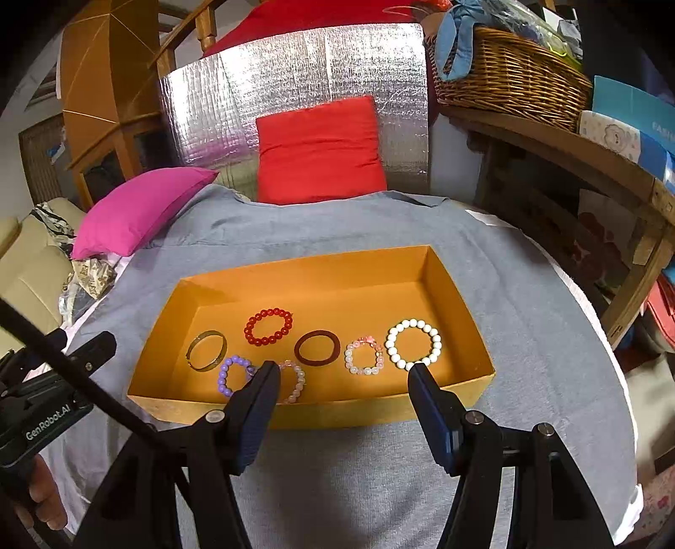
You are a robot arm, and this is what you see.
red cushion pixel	column 319, row 152
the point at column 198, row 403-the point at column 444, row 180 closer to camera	the point at column 198, row 403
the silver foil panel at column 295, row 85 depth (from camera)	660 mm
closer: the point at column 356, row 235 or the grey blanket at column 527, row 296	the grey blanket at column 527, row 296
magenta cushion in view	Y
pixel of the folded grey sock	can't see any folded grey sock
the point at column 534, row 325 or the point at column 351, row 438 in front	the point at column 351, row 438
